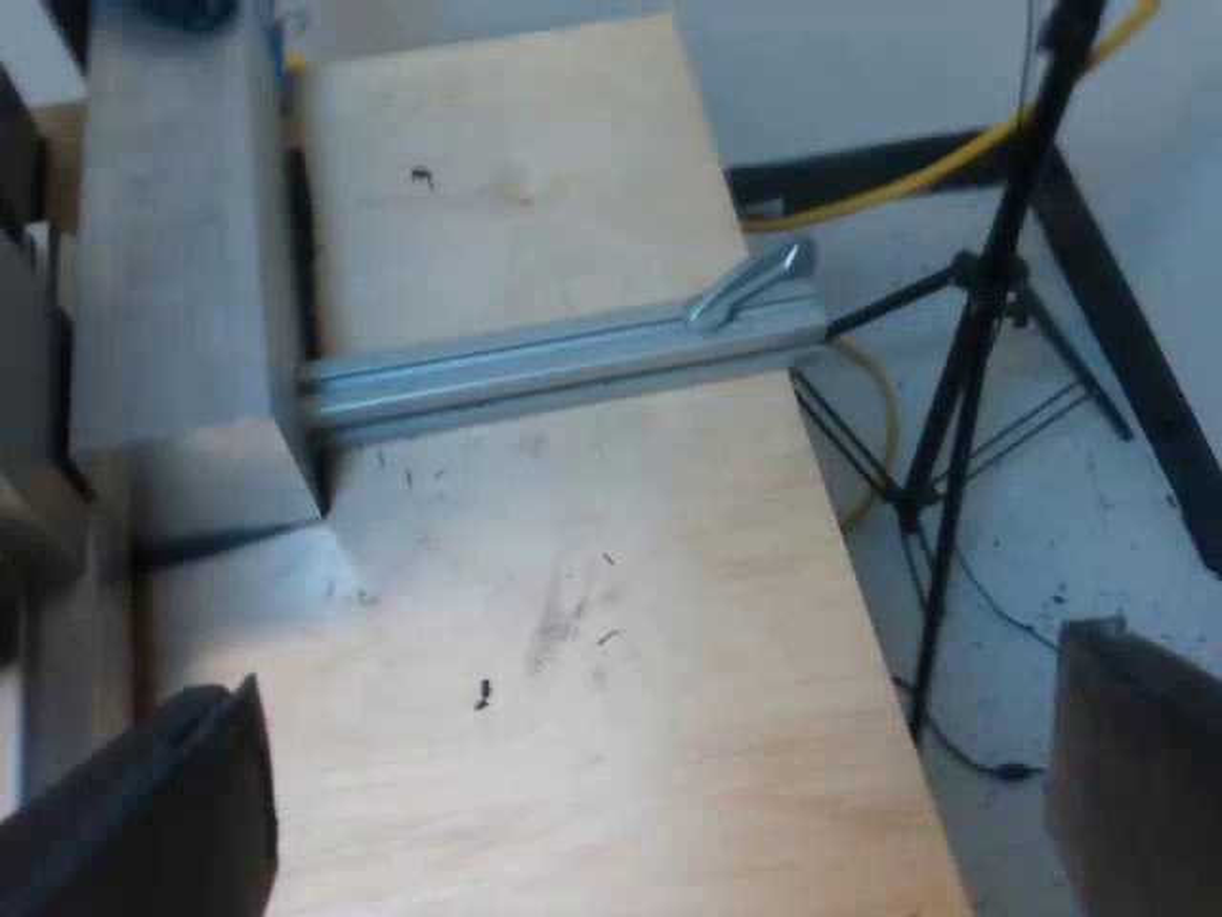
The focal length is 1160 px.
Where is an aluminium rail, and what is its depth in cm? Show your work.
Pixel: (552, 363)
Edges: (318, 429), (813, 294)
Size in pixels = sqrt((813 - 318)^2 + (429 - 294)^2) = 513 px
Actual size ≈ 23.4 cm
Depth = focal length * actual size / size in pixels = 1160 * 23.4 / 513 = 52.9 cm
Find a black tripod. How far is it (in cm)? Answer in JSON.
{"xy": [974, 363], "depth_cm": 103.4}
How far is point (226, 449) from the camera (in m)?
0.454
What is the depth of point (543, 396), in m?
0.538
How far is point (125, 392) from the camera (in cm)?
44.4
